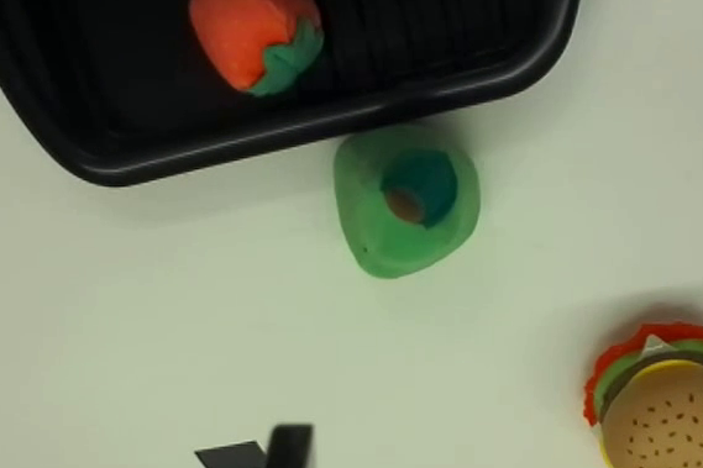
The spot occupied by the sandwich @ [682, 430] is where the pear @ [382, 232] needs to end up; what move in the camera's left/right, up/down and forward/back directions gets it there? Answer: Right by 122 millimeters; down by 79 millimeters; forward by 18 millimeters
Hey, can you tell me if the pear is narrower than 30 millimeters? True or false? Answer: False
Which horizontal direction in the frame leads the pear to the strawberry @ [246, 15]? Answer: Left
